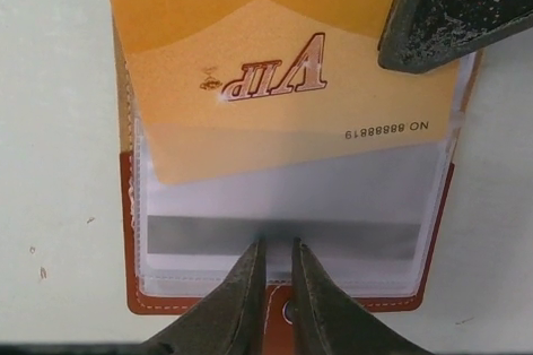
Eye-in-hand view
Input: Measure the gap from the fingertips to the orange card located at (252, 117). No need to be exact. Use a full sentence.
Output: The distance separating the orange card located at (252, 117) from the fingertips is 0.04 meters.
